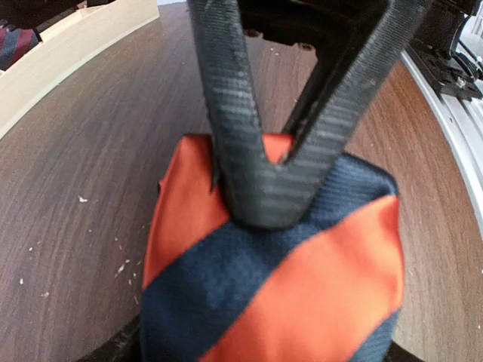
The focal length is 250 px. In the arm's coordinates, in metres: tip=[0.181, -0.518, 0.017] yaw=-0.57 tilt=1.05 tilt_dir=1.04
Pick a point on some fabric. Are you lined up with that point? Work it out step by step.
Fabric: at (306, 292)
Going straight down, the gripper lands at: (250, 320)
Error right in the image: about 0.013 m
Error up in the image: about -0.001 m
Image right, in the arm's axes = (cos(yaw), sin(yaw)) = (cos(-0.57), sin(-0.57)) = (0.842, -0.540)
Image up, in the arm's axes = (-sin(yaw), cos(yaw)) = (0.540, 0.842)
Move = error right * image right + error up * image up = 0.013 * (0.842, -0.540) + (-0.001) * (0.540, 0.842) = (0.010, -0.008) m
Goal = tip + move = (0.181, -0.518) + (0.010, -0.008) = (0.191, -0.526) m
Distance to move = sqrt(0.010^2 + (-0.008)^2) = 0.013 m
Lined up (within 0.02 m)? 0.013 < 0.02, so yes
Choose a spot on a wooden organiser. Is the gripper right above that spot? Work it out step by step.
Wooden organiser: at (89, 30)
Going straight down, the gripper lands at: (250, 320)
Error right in the image: about -0.193 m
Error up in the image: about 0.272 m
Image right, in the arm's axes = (cos(yaw), sin(yaw)) = (cos(-0.57), sin(-0.57)) = (0.842, -0.540)
Image up, in the arm's axes = (-sin(yaw), cos(yaw)) = (0.540, 0.842)
Move = error right * image right + error up * image up = -0.193 * (0.842, -0.540) + 0.272 * (0.540, 0.842) = (-0.016, 0.333) m
Goal = tip + move = (0.181, -0.518) + (-0.016, 0.333) = (0.165, -0.185) m
Distance to move = sqrt((-0.016)^2 + 0.333^2) = 0.333 m
Lined up (within 0.02 m)? 0.333 >= 0.02, so no
